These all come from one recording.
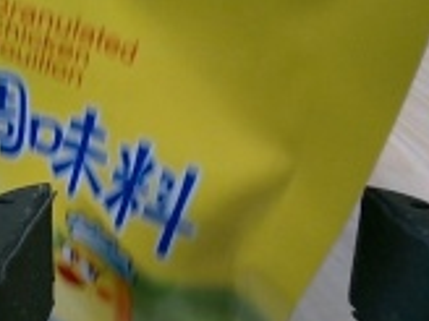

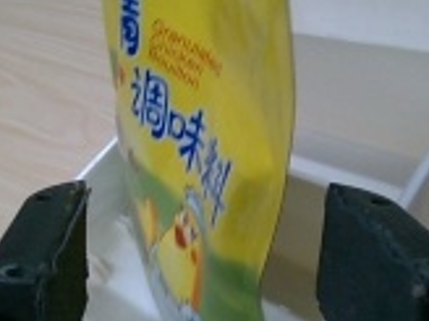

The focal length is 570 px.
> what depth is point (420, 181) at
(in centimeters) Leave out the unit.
16.2
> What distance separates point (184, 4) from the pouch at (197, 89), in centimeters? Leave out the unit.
2.1
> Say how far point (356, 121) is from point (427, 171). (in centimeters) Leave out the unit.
11.8
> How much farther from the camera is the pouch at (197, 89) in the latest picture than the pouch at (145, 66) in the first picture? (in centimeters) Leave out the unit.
4.2
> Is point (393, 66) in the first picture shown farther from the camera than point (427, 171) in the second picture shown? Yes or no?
No
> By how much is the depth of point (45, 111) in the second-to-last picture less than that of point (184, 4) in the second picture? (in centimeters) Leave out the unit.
2.2
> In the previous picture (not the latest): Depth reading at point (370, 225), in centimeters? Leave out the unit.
9.8
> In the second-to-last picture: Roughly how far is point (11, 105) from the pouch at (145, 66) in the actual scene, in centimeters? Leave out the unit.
3.8
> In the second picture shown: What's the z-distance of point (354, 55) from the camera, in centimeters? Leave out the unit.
25.6
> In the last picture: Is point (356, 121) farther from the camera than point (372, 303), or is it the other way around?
point (356, 121)
